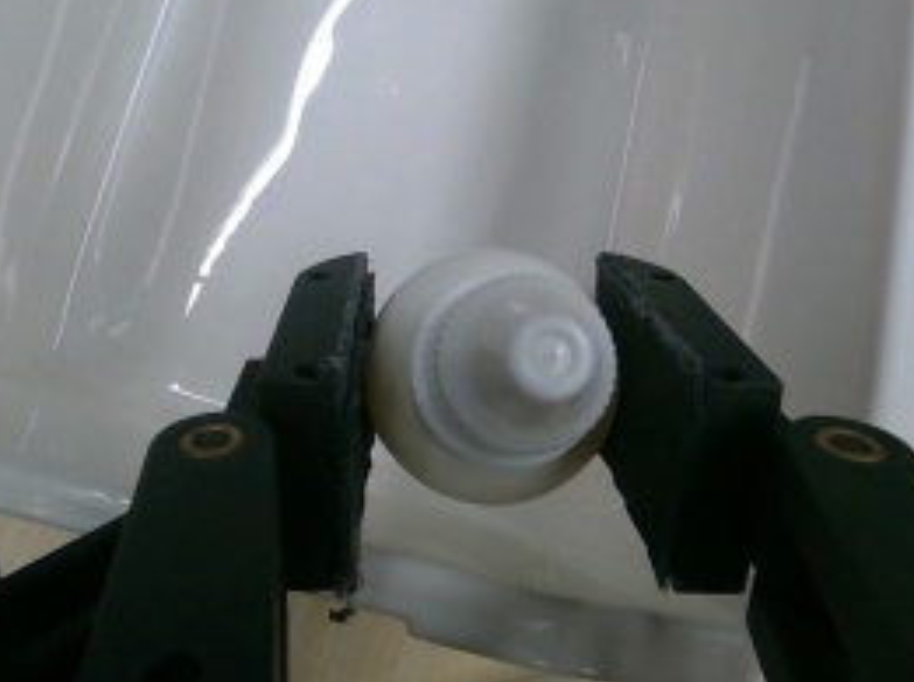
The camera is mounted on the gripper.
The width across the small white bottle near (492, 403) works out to three centimetres.
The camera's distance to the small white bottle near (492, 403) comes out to eight centimetres.
